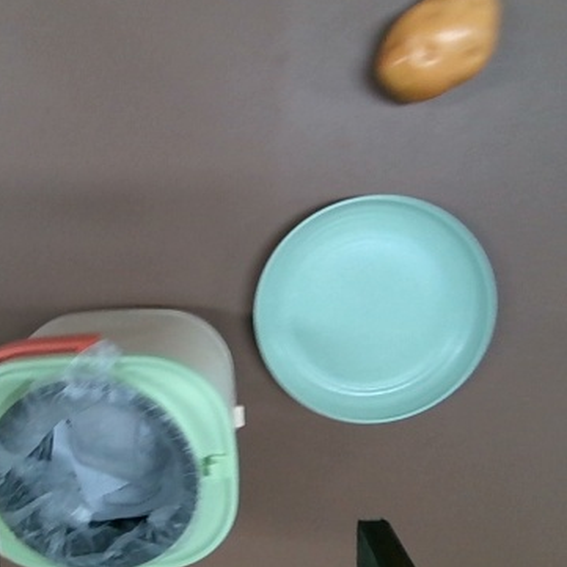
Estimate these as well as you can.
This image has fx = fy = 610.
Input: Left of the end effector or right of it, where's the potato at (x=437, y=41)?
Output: right
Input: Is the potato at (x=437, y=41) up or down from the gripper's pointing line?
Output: up
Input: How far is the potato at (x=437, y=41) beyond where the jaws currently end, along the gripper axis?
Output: 302 millimeters
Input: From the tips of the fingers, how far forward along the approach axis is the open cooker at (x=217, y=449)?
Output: 220 millimeters
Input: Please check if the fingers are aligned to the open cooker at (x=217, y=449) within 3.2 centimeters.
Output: no
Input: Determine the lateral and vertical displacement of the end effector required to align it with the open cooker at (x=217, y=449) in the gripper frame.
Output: right by 6 millimeters; down by 65 millimeters
